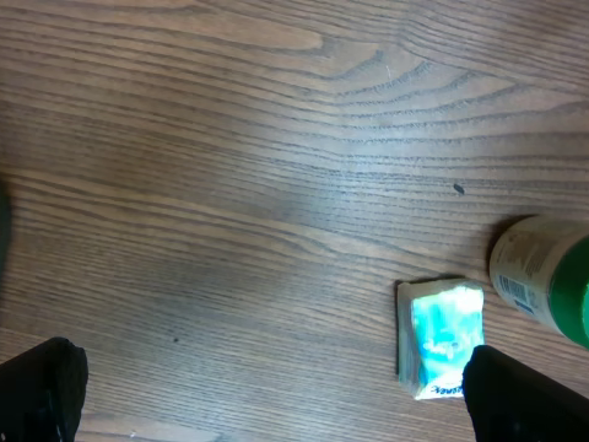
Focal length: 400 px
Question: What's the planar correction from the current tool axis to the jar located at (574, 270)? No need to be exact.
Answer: Right 15cm, down 4cm.

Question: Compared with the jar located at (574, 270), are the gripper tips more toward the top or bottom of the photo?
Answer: Bottom.

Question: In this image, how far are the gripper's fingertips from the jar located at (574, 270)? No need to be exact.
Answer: Roughly 19cm.

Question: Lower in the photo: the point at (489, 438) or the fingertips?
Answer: The point at (489, 438).

